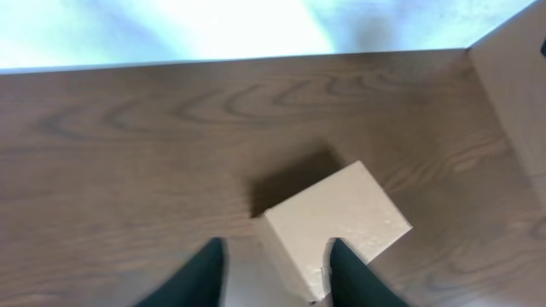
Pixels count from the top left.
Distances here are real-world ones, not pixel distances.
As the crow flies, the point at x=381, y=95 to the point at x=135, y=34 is 55.2 cm.
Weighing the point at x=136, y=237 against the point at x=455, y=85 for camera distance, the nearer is the point at x=136, y=237.
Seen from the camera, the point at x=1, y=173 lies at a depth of 39.8 cm.
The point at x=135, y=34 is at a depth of 44.3 cm.
